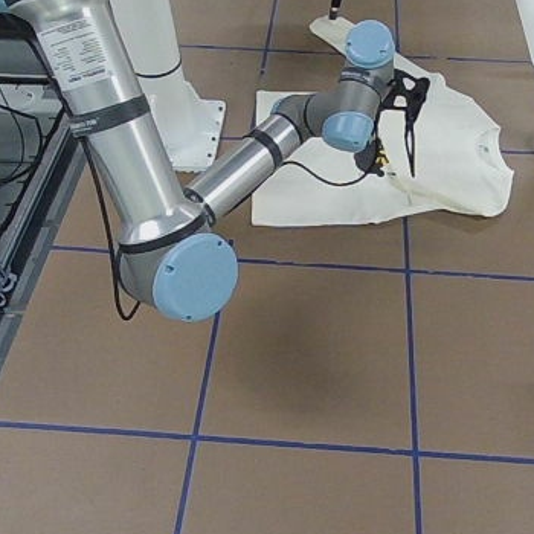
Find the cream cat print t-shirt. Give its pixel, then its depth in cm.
(461, 164), 143.6 cm
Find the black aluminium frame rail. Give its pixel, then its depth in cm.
(34, 162), 244.5 cm
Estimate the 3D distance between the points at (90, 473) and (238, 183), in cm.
56.6
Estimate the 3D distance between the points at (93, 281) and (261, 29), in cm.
102.2
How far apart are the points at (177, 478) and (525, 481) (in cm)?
60.5
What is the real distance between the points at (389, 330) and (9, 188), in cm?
191.4
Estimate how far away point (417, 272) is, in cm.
123.4
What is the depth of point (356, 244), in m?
1.280
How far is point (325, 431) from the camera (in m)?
1.030
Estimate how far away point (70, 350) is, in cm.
112.3
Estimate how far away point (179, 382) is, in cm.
108.4
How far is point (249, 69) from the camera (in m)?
1.656
